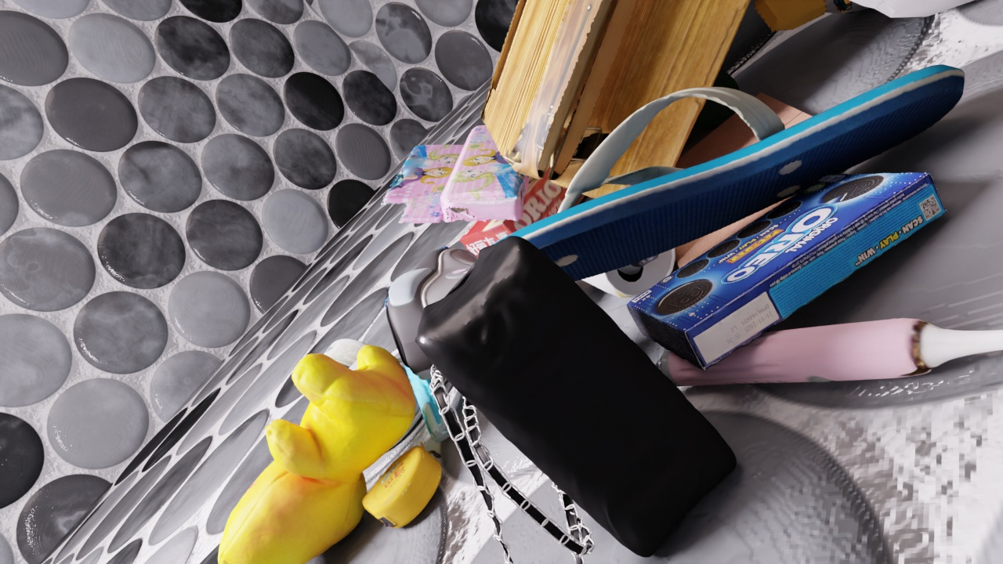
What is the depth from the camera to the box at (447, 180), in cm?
80.8
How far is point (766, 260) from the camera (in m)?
0.374
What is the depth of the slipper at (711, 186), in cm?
43.7
